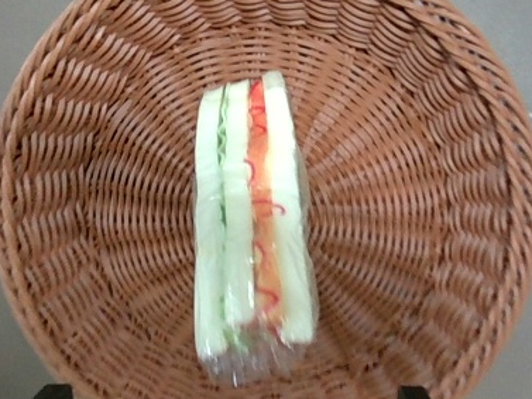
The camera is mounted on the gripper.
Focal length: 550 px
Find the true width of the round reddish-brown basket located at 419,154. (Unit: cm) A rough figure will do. From the image, the width of the round reddish-brown basket located at 419,154 is estimated at 29 cm.
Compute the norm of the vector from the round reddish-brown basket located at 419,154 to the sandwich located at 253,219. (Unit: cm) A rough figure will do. Taking depth into account, the round reddish-brown basket located at 419,154 and the sandwich located at 253,219 are 12 cm apart.
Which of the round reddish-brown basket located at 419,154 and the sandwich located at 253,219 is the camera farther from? Measured from the camera, the farther of the round reddish-brown basket located at 419,154 and the sandwich located at 253,219 is the round reddish-brown basket.
